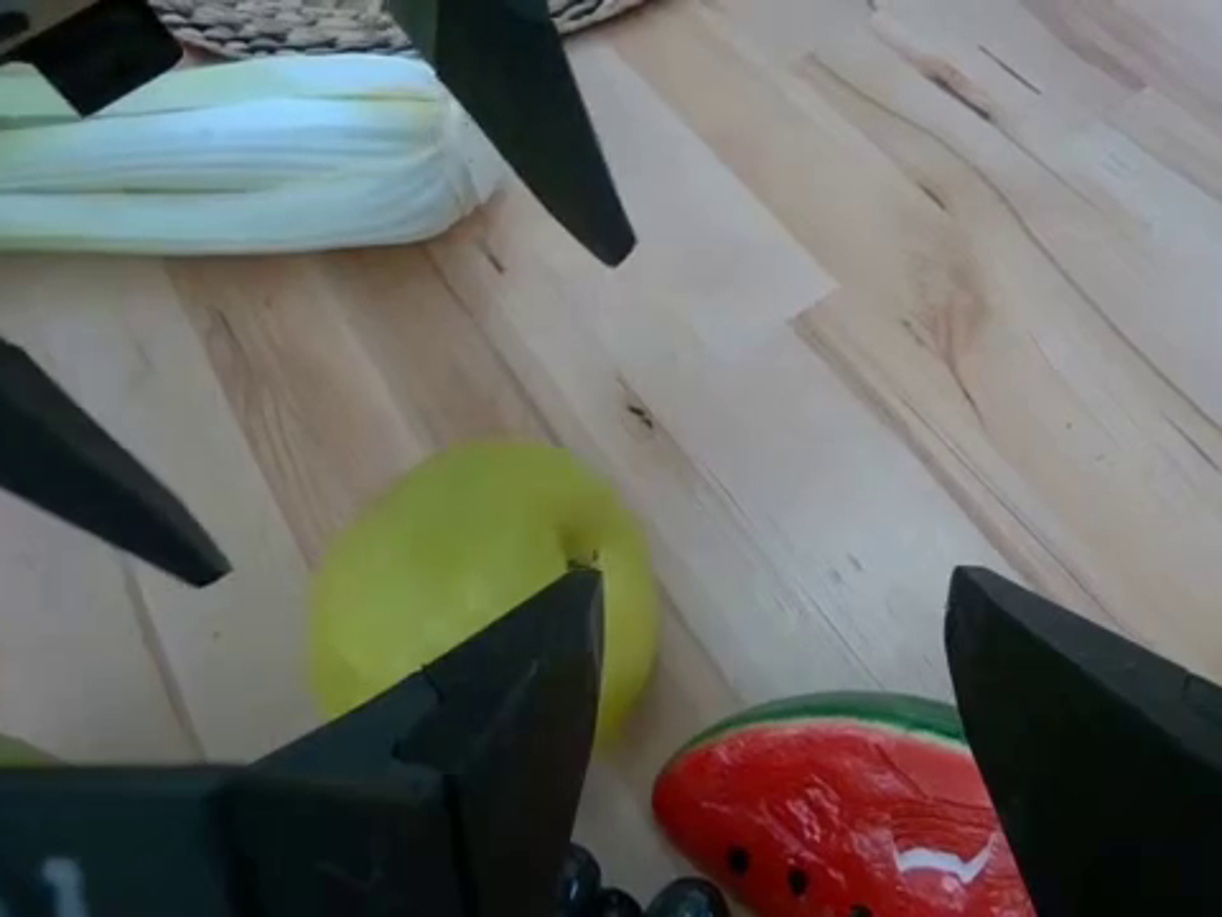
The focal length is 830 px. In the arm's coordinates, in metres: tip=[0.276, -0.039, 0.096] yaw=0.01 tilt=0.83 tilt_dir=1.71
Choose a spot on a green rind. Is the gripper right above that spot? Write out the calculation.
Green rind: at (910, 714)
Spot straight below the gripper: (805, 704)
Offset right in the picture ≈ 0.021 m
Offset up in the picture ≈ -0.002 m
Picture right, in the arm's axes = (cos(yaw), sin(yaw)) = (cos(0.01), sin(0.01)) = (1.000, 0.010)
Picture up, in the arm's axes = (-sin(yaw), cos(yaw)) = (-0.010, 1.000)
Move = offset right × picture right + offset up × picture up = 0.021 × (1.000, 0.010) + (-0.002) × (-0.010, 1.000) = (0.021, -0.002) m
Goal = tip + move = (0.276, -0.039) + (0.021, -0.002) = (0.297, -0.041) m
Length of the move = √(0.021² + (-0.002)²) = 0.021 m
Lined up (within 0.02 m)? 0.021 ≥ 0.02, so no
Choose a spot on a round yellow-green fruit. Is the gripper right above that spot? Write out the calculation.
Round yellow-green fruit: at (502, 513)
Spot straight below the gripper: (805, 704)
Offset right in the picture ≈ -0.058 m
Offset up in the picture ≈ 0.034 m
Picture right, in the arm's axes = (cos(yaw), sin(yaw)) = (cos(0.01), sin(0.01)) = (1.000, 0.010)
Picture up, in the arm's axes = (-sin(yaw), cos(yaw)) = (-0.010, 1.000)
Move = offset right × picture right + offset up × picture up = -0.058 × (1.000, 0.010) + 0.034 × (-0.010, 1.000) = (-0.058, 0.033) m
Goal = tip + move = (0.276, -0.039) + (-0.058, 0.033) = (0.218, -0.006) m
Length of the move = √((-0.058)² + 0.033²) = 0.067 m
Lined up (within 0.02 m)? 0.067 ≥ 0.02, so no
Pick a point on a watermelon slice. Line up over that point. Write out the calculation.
Watermelon slice: at (821, 801)
Spot straight below the gripper: (805, 704)
Offset right in the picture ≈ 0.002 m
Offset up in the picture ≈ -0.018 m
Picture right, in the arm's axes = (cos(yaw), sin(yaw)) = (cos(0.01), sin(0.01)) = (1.000, 0.010)
Picture up, in the arm's axes = (-sin(yaw), cos(yaw)) = (-0.010, 1.000)
Move = offset right × picture right + offset up × picture up = 0.002 × (1.000, 0.010) + (-0.018) × (-0.010, 1.000) = (0.002, -0.018) m
Goal = tip + move = (0.276, -0.039) + (0.002, -0.018) = (0.278, -0.057) m
Length of the move = √(0.002² + (-0.018)²) = 0.018 m
Lined up before the move (within 0.02 m)? 0.018 < 0.02, so yes
